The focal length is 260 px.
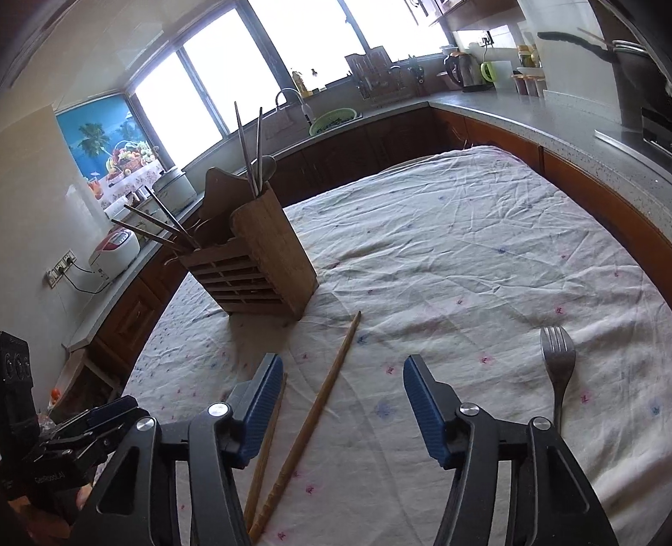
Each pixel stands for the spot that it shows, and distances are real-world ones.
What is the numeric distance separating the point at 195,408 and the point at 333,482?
7.63 inches

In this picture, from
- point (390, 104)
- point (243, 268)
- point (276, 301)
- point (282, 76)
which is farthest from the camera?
point (282, 76)

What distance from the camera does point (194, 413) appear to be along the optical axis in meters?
0.240

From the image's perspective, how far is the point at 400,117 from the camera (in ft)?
3.675

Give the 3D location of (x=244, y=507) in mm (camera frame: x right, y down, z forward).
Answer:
(-76, 187, 140)

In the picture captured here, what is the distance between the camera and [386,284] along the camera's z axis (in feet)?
0.906

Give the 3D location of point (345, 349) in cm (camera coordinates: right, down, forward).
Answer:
(0.8, 6.9, 23.2)

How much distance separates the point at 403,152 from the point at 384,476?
4.514 feet

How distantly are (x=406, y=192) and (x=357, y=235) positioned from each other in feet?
0.429

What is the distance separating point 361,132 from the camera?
1200mm

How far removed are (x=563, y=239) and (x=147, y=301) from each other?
1371 millimetres

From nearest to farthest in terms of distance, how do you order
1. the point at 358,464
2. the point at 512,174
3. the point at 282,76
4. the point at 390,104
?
the point at 358,464
the point at 512,174
the point at 390,104
the point at 282,76

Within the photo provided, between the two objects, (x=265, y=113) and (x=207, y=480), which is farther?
(x=265, y=113)

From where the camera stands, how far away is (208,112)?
1773 mm

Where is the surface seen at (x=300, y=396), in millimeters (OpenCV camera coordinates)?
(-31, 108, 212)

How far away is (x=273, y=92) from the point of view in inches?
66.69

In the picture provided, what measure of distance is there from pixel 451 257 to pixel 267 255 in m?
0.191

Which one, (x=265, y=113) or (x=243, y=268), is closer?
(x=243, y=268)

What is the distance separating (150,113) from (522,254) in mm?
2912

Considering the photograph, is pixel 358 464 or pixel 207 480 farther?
pixel 358 464

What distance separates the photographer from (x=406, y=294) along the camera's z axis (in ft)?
0.831

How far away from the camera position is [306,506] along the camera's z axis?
0.430 ft

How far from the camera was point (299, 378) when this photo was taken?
228mm
